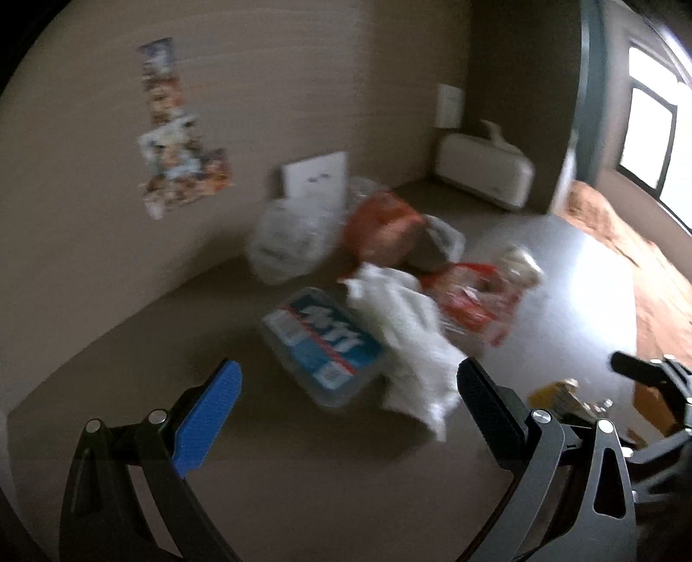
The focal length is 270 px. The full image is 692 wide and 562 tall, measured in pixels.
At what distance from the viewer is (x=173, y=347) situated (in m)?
0.193

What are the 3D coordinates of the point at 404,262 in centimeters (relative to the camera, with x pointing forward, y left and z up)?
(26.3, -5.8, 2.7)

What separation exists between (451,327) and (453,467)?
4.62 inches

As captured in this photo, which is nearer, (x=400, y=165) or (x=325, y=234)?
(x=325, y=234)

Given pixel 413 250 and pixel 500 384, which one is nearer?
pixel 500 384

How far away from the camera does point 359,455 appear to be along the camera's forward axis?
14.2 cm

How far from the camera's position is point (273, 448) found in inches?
5.65

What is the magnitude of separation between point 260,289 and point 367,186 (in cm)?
16.4

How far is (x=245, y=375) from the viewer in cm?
18.1

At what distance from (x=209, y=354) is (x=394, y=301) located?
0.150m

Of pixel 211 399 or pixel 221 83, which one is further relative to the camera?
pixel 221 83

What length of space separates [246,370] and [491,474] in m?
0.191

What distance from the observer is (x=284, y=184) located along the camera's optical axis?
26.9 centimetres

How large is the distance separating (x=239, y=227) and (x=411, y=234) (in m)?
0.177

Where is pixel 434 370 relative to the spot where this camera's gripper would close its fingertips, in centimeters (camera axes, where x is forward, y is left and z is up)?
(2.2, -5.4, -1.5)

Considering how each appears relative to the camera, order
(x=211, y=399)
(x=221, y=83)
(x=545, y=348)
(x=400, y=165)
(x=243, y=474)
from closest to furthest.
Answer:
(x=211, y=399)
(x=243, y=474)
(x=221, y=83)
(x=545, y=348)
(x=400, y=165)

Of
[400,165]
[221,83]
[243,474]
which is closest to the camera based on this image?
[243,474]

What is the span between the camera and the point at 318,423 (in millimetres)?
158

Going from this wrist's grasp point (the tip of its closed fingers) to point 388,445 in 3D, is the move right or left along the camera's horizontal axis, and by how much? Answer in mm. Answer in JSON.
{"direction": "right", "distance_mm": 26}

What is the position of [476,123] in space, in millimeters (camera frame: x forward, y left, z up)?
(411, -261, 331)

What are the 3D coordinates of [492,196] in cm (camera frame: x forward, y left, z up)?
(38.1, -24.6, 15.5)

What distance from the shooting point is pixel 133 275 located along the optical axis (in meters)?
0.198

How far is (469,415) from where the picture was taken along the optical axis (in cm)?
15.8

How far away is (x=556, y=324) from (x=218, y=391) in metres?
0.294

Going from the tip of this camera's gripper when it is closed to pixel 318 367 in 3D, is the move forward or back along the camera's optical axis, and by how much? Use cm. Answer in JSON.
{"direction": "forward", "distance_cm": 2.6}

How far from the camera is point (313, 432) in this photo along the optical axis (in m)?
0.153

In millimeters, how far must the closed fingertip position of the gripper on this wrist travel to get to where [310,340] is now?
46
